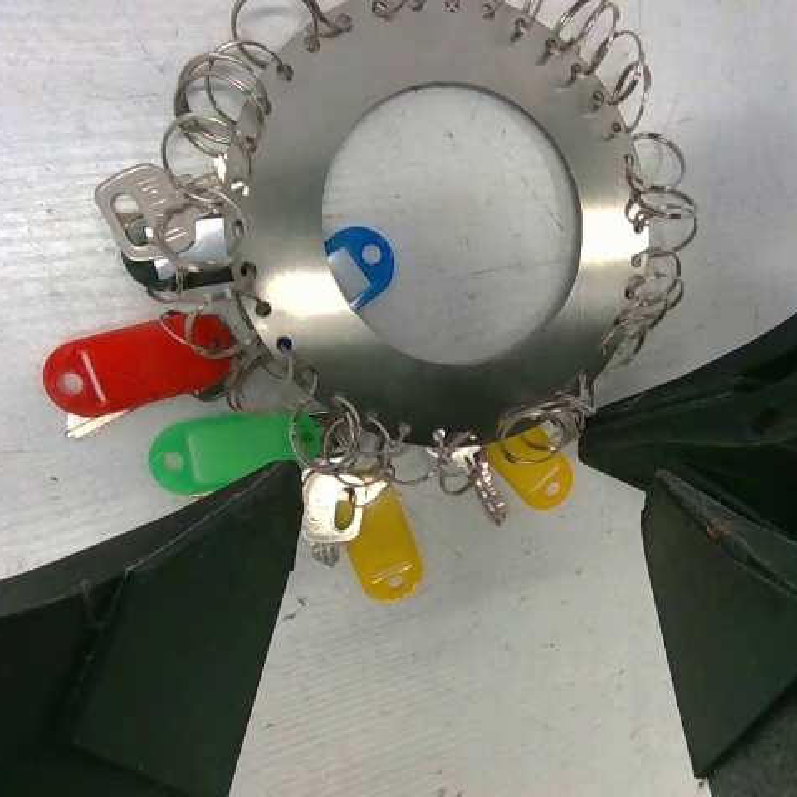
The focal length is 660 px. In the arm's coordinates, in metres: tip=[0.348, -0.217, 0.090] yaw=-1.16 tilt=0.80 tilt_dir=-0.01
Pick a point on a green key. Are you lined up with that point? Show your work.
Green key: pixel (198, 457)
Spot straight below the gripper: (397, 426)
Offset right in the picture ≈ -0.060 m
Offset up in the picture ≈ -0.005 m
Picture right, in the arm's axes = (cos(yaw), sin(yaw)) = (cos(-1.16), sin(-1.16)) = (0.399, -0.917)
Picture up, in the arm's axes = (-sin(yaw), cos(yaw)) = (0.917, 0.399)
Move = offset right × picture right + offset up × picture up = -0.060 × (0.399, -0.917) + (-0.005) × (0.917, 0.399) = (-0.029, 0.053) m
New position = tip + move = (0.348, -0.217) + (-0.029, 0.053) = (0.319, -0.164) m
Length of the move = √((-0.029)² + 0.053²) = 0.060 m
Lined up (within 0.02 m)? 0.060 ≥ 0.02, so no
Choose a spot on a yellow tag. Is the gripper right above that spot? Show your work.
Yellow tag: pixel (386, 557)
Spot straight below the gripper: (397, 426)
Offset right in the picture ≈ -0.005 m
Offset up in the picture ≈ -0.046 m
Picture right, in the arm's axes = (cos(yaw), sin(yaw)) = (cos(-1.16), sin(-1.16)) = (0.399, -0.917)
Picture up, in the arm's axes = (-sin(yaw), cos(yaw)) = (0.917, 0.399)
Move = offset right × picture right + offset up × picture up = -0.005 × (0.399, -0.917) + (-0.046) × (0.917, 0.399) = (-0.044, -0.014) m
New position = tip + move = (0.348, -0.217) + (-0.044, -0.014) = (0.304, -0.231) m
Length of the move = √((-0.044)² + (-0.014)²) = 0.046 m
Lined up (within 0.02 m)? 0.046 ≥ 0.02, so no
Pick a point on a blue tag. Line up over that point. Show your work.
Blue tag: pixel (356, 239)
Spot straight below the gripper: (397, 426)
Offset right in the picture ≈ -0.012 m
Offset up in the picture ≈ 0.058 m
Picture right, in the arm's axes = (cos(yaw), sin(yaw)) = (cos(-1.16), sin(-1.16)) = (0.399, -0.917)
Picture up, in the arm's axes = (-sin(yaw), cos(yaw)) = (0.917, 0.399)
Move = offset right × picture right + offset up × picture up = -0.012 × (0.399, -0.917) + 0.058 × (0.917, 0.399) = (0.048, 0.034) m
New position = tip + move = (0.348, -0.217) + (0.048, 0.034) = (0.396, -0.183) m
Length of the move = √(0.048² + 0.034²) = 0.059 m
Lined up before moving (within 0.02 m)? 0.059 ≥ 0.02, so no
